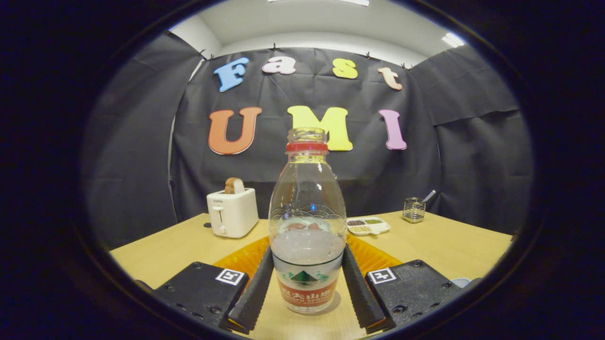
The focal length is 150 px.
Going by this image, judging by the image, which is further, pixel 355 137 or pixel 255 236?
pixel 355 137

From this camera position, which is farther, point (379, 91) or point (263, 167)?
point (379, 91)

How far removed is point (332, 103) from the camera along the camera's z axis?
800mm

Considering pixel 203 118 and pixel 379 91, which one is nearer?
pixel 203 118

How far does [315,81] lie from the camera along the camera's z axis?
31.43 inches

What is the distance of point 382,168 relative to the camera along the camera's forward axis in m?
0.797

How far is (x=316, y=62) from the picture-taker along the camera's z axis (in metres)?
0.803

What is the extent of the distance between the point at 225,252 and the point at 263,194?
0.423m

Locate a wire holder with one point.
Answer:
[414, 209]

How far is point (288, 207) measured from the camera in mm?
98

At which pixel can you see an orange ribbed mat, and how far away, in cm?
(373, 257), 9.2 cm

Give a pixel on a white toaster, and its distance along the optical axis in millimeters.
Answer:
(232, 212), 413 millimeters

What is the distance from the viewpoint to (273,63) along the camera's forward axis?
778 mm

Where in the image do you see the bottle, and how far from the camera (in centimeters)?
(306,222), 9.4 centimeters

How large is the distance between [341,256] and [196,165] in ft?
2.916

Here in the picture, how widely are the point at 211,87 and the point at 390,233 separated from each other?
1.352 m

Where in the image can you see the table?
(449,245)

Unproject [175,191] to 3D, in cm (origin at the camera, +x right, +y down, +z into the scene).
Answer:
(-79.3, 11.2, 68.3)

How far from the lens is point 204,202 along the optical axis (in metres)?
0.715

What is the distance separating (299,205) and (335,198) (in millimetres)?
26

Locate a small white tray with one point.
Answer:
(369,226)

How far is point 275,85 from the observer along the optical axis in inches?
30.58

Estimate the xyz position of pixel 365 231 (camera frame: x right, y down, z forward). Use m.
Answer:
(0.204, 0.221, 0.476)
